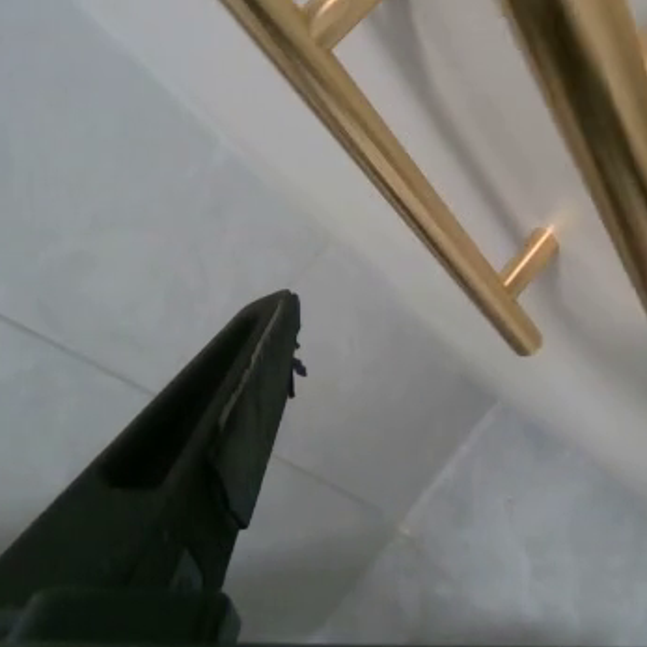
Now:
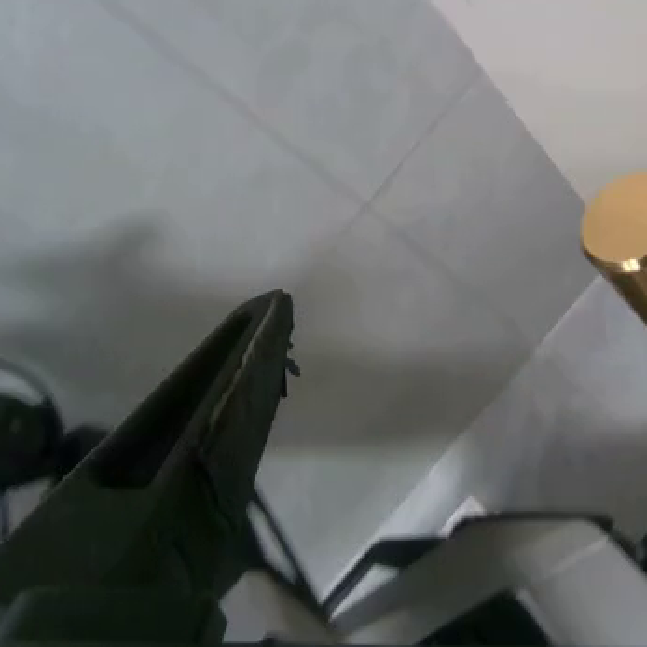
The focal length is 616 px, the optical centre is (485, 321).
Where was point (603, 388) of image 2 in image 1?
[468, 573]
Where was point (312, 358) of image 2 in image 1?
hidden
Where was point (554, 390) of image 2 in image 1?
[420, 576]
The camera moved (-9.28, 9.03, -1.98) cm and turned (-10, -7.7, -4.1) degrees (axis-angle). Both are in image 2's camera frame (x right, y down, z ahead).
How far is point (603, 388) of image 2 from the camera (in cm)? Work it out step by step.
Same point in image 1: (468, 573)
Lens distortion: small
Without the rotation = (468, 573) rotated by (10, 7.7, 4.1) degrees = (536, 456)
Shift in y = 456 - 388 = 68 px
Pixels from centre = 456 - 321 = 135 px
Depth = (focal length × move down - pixels from centre × move ahead) / shift = (616 × 9.03 - 135 × (-1.98)) / 68 = (5562.48 - (-267.3)) / 68 = 5829.78 / 68 = 85.7 cm
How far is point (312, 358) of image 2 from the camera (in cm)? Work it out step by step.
Same point in image 1: hidden, so can't triangulate
Depth ≈ 69.4 cm
